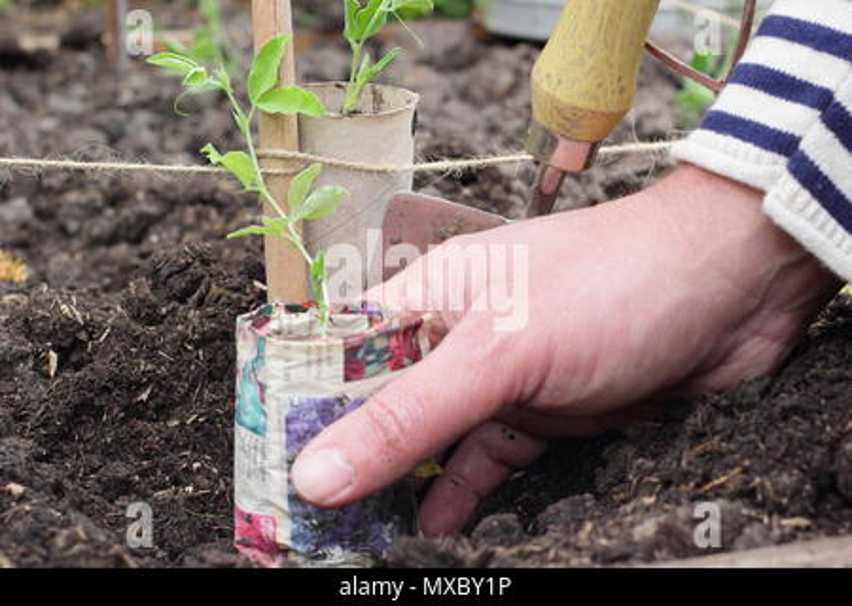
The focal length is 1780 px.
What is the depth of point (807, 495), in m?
0.570
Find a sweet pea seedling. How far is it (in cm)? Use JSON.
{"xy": [250, 163], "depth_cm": 64.4}
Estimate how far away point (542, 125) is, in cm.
67.3
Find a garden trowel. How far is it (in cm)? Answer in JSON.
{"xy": [428, 224], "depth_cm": 71.7}
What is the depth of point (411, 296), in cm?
62.6
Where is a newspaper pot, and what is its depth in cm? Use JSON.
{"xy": [298, 413], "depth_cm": 58.3}
